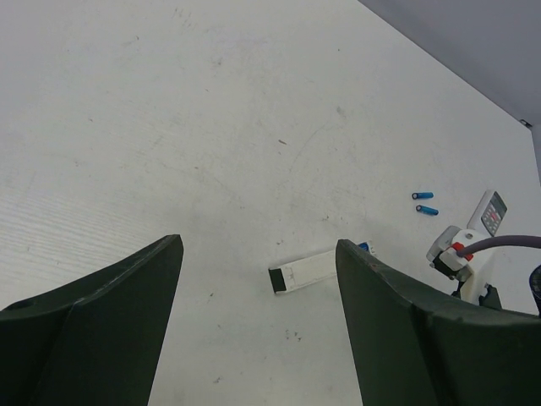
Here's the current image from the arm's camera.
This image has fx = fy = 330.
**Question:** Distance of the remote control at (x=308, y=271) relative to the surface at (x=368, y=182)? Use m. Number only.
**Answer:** 0.186

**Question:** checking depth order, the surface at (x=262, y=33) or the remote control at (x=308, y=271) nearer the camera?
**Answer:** remote control at (x=308, y=271)

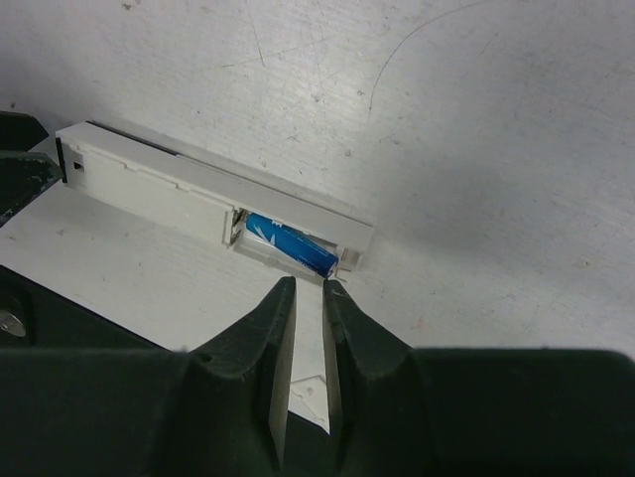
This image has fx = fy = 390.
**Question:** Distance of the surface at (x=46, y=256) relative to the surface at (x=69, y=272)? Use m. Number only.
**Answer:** 0.019

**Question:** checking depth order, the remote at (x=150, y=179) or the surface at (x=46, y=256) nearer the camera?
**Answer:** remote at (x=150, y=179)

